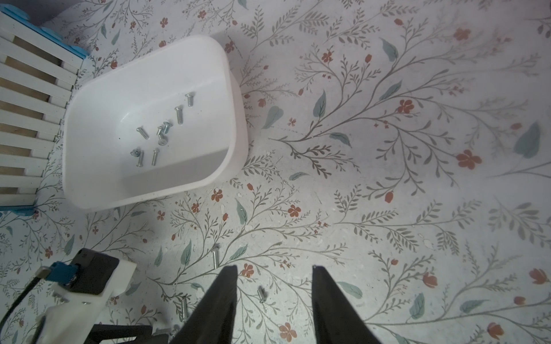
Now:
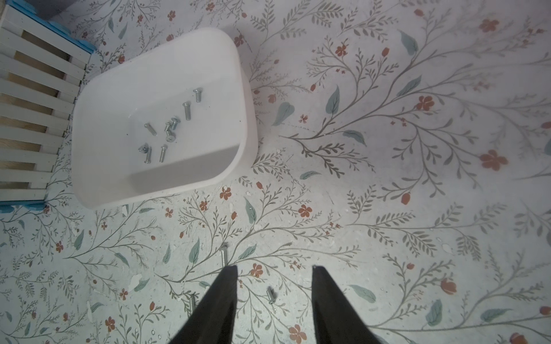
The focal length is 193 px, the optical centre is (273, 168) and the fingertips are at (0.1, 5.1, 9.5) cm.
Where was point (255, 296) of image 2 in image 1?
[246, 296]
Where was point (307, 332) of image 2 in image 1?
[297, 330]
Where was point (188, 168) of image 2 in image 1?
[180, 171]
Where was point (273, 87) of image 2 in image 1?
[263, 91]
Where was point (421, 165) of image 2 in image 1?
[403, 165]
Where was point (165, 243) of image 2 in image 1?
[157, 246]
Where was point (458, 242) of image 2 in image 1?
[438, 237]
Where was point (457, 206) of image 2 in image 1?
[437, 203]
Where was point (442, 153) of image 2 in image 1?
[422, 153]
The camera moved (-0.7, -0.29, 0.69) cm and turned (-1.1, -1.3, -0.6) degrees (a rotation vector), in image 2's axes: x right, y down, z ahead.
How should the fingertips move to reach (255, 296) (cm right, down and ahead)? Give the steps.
Same point in image 1: (246, 296)
Lens distortion: small
With the camera's turn undone = (246, 296) rotated by (1.1, 1.3, 0.6) degrees = (249, 290)
Parallax in x = 249 - 255 = -6 px, too small to triangulate
Depth by eye ~ 22.8 cm
Right of the camera ~ -2.1 cm
Down from the camera ~ 14.2 cm
Offset = (right, down, depth) - fingertips = (-2.1, 14.2, 22.8) - (0.1, 5.1, 9.5) = (-2.2, 9.1, 13.3) cm
Would closing now pinch that exact spot? no
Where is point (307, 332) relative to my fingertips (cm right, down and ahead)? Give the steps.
Same point in image 1: (297, 330)
Lens distortion: small
With the camera's turn undone = (297, 330) rotated by (1.1, 1.3, 0.6) degrees = (299, 325)
Parallax in x = 299 - 307 = -8 px, too small to triangulate
Depth by eye ~ 20.8 cm
Right of the camera ~ 3.7 cm
Down from the camera ~ 16.6 cm
Offset = (right, down, depth) - fingertips = (3.7, 16.6, 20.8) - (0.1, 5.1, 9.5) = (3.6, 11.5, 11.3) cm
Would closing now pinch that exact spot? no
